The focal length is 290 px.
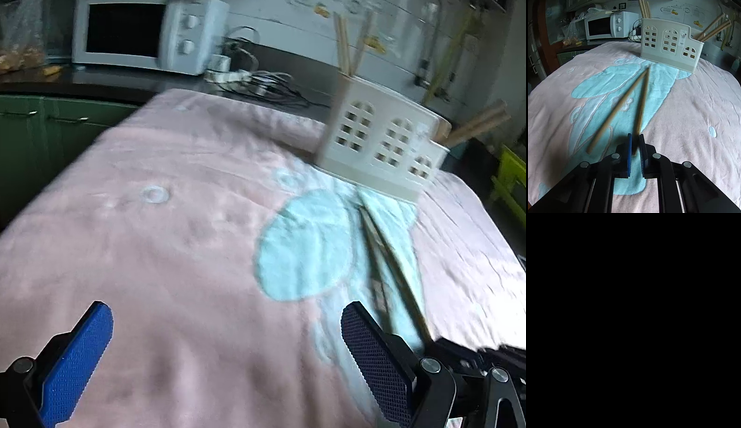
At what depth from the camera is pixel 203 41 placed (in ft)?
2.23

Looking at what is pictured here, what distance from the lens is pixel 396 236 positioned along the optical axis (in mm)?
331

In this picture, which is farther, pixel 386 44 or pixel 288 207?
pixel 386 44

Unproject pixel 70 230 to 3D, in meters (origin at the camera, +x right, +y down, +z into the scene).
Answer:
(-0.160, 0.013, 0.201)

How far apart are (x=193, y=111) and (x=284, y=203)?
0.896 ft

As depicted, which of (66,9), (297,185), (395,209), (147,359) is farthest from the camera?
(66,9)

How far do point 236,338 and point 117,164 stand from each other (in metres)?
0.23

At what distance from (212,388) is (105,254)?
0.13 metres

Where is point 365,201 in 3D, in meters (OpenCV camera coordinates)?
(0.142, -0.017, 0.377)

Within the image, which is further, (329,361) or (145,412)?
(329,361)

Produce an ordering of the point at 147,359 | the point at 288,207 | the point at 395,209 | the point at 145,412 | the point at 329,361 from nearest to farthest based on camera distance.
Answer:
1. the point at 145,412
2. the point at 147,359
3. the point at 329,361
4. the point at 288,207
5. the point at 395,209

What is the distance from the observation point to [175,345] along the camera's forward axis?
0.524 ft

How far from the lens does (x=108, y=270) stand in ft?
0.61

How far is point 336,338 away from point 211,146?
0.934 feet

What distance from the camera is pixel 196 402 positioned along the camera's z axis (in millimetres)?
135

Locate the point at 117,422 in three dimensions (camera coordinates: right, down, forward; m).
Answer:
(-0.074, 0.113, 0.110)

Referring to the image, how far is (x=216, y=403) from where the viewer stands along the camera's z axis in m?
0.14

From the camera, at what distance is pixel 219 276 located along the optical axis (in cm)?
21.3

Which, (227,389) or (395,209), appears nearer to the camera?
(227,389)

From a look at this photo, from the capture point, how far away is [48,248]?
180 millimetres

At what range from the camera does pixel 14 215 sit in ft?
2.74

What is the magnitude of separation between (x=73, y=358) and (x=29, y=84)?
87.4cm

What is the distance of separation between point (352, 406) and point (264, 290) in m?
0.11
